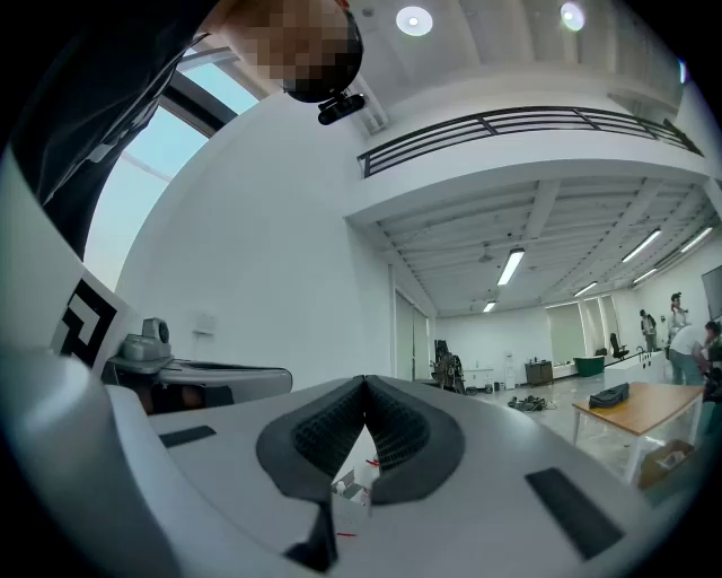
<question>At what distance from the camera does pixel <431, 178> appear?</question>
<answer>Pixel <431, 178> lies at roughly 1.16 m from the camera.</answer>
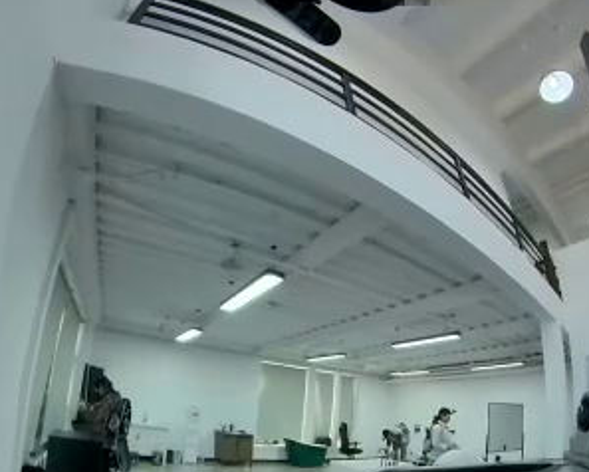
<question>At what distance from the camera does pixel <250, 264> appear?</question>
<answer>Pixel <250, 264> lies at roughly 3.20 m from the camera.</answer>
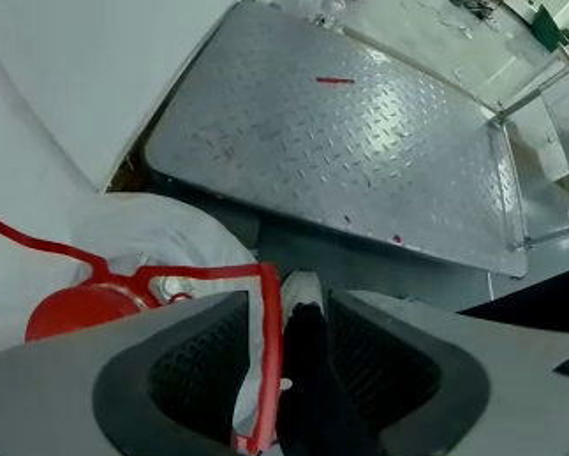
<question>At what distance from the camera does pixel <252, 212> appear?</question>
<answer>Pixel <252, 212> lies at roughly 0.62 m from the camera.</answer>
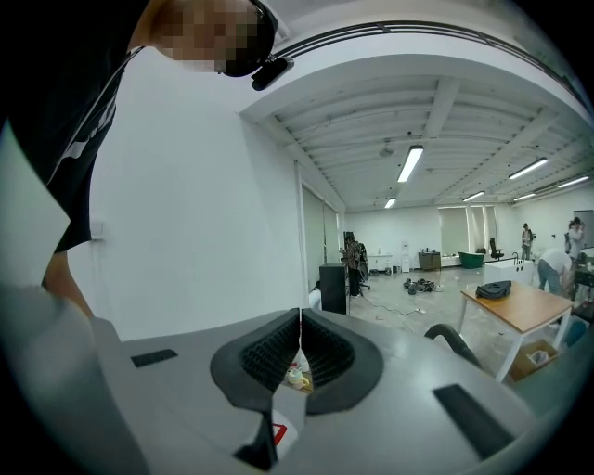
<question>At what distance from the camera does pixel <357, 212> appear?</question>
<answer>Pixel <357, 212> lies at roughly 5.51 m from the camera.</answer>
